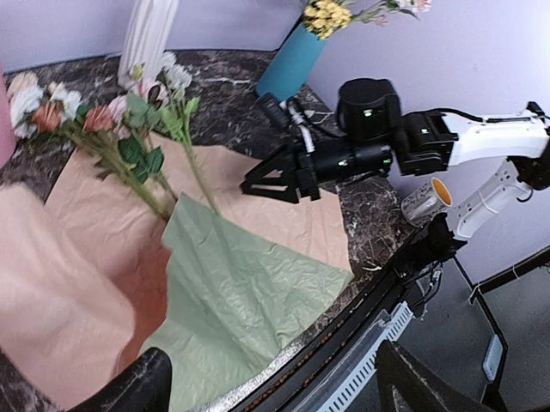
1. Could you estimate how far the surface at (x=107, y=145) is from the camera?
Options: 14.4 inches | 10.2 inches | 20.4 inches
14.4 inches
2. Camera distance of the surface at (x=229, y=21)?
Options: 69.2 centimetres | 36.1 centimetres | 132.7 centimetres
69.2 centimetres
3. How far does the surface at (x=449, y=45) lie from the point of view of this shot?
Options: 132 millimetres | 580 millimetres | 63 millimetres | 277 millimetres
580 millimetres
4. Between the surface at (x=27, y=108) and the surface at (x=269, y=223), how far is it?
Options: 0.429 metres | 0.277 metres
0.429 metres
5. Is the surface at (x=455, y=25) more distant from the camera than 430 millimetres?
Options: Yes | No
Yes
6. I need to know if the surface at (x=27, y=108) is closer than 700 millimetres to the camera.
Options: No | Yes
Yes
